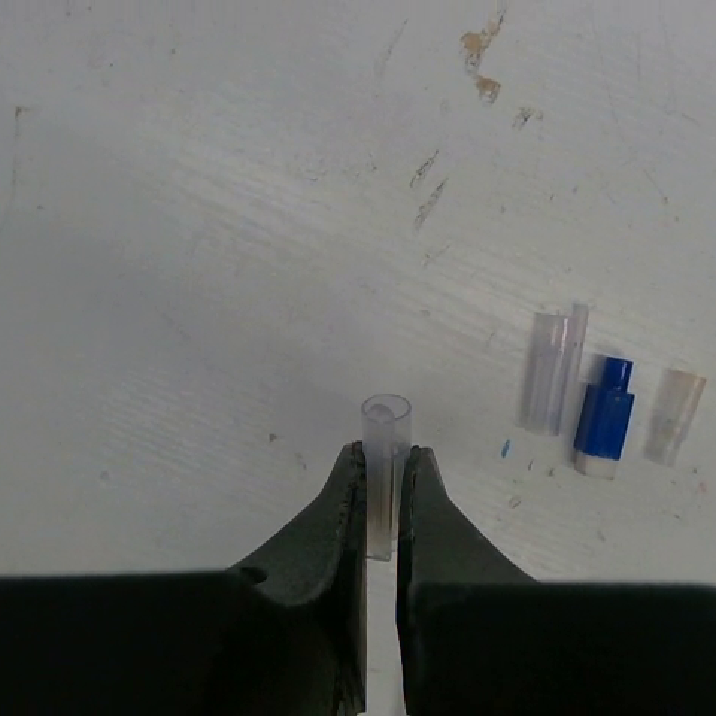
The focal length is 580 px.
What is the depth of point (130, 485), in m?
0.189
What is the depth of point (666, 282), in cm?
19.7
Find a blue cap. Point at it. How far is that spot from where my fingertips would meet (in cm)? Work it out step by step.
Where the fingertips would meet: pixel (396, 459), depth ≈ 14.8 cm
Blue cap: pixel (606, 410), depth ≈ 18.9 cm
Ahead = object depth − fingertip depth = 18.9 − 14.8 = 4.1 cm
Right of the fingertips ≈ 6.6 cm
Down from the fingertips ≈ -0.9 cm
Total distance = √(ahead² + right² + down²) = √(4.1² + 6.6² + (-0.9)²) = 7.8 cm
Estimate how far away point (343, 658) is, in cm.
8.9
